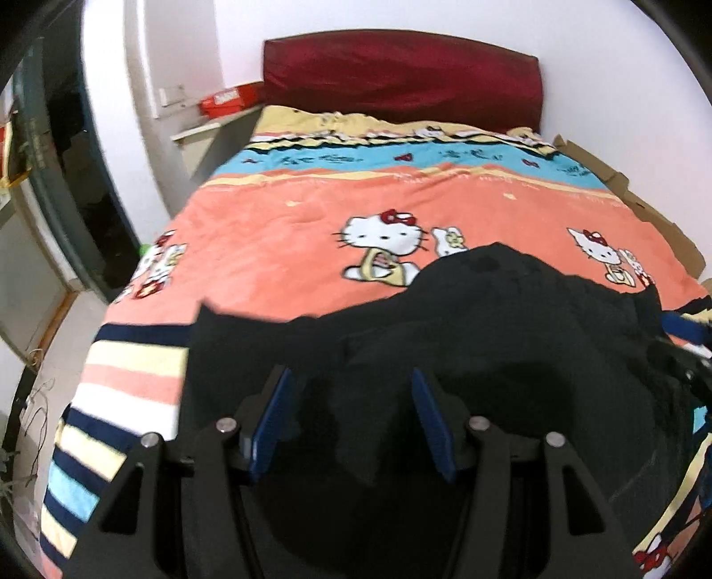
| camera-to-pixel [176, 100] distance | 72 cm |
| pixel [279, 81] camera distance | 96 cm |
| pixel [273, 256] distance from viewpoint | 40 cm |
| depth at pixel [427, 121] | 106 cm |
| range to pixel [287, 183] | 65 cm |
